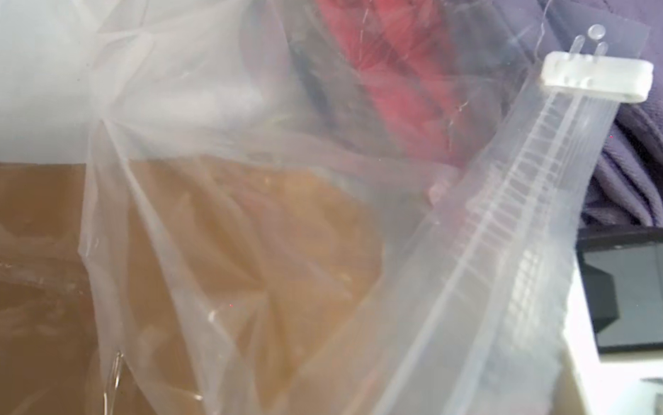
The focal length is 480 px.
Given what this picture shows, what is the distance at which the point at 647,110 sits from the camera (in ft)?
0.74

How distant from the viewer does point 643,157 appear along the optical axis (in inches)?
9.28

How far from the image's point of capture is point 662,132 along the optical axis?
22.6 centimetres

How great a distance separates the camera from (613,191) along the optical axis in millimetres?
227

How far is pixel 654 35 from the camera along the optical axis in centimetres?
30.0

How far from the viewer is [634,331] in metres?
0.15

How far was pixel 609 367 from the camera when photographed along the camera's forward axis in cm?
15.1
